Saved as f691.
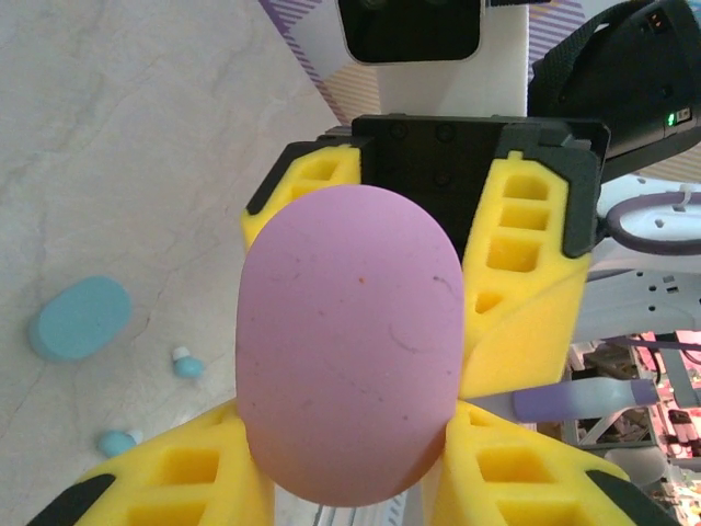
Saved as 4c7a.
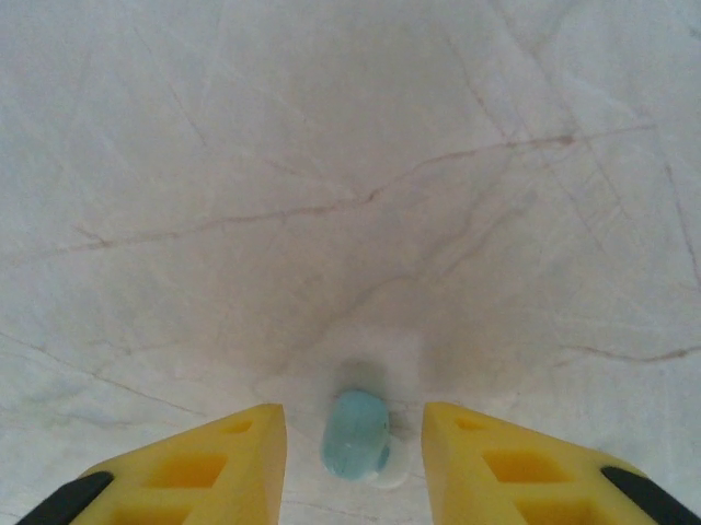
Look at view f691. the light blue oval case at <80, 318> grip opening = 4.0 centimeters
